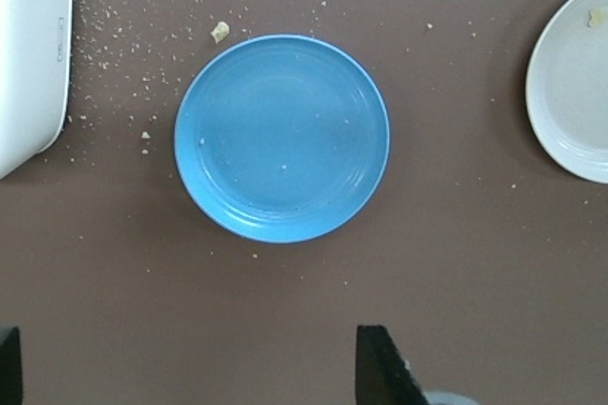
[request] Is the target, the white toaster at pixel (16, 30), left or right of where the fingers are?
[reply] Left
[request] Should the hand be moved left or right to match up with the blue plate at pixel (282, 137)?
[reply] Right
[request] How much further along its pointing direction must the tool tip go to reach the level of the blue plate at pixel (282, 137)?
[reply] 38.0 centimeters
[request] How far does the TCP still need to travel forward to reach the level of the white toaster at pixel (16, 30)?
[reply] 23.5 centimeters
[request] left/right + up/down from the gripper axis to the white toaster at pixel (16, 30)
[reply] 13.4 centimeters left / 10.6 centimeters up
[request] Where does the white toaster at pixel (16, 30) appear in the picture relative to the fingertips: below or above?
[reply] Above
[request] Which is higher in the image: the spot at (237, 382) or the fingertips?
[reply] The fingertips
